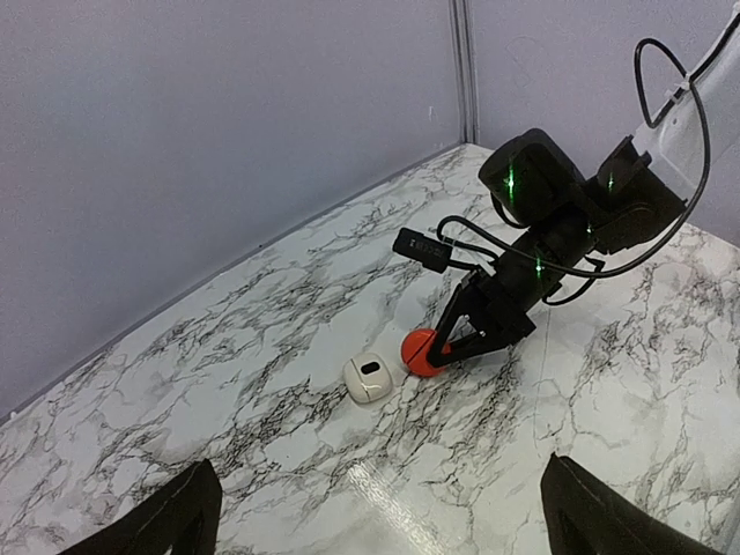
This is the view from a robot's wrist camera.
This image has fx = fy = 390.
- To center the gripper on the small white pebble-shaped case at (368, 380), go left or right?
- Left
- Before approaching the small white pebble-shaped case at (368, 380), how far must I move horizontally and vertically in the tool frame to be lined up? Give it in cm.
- Left: 1.0 cm and down: 15.5 cm
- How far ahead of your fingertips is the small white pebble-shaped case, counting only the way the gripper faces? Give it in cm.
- 24.1 cm
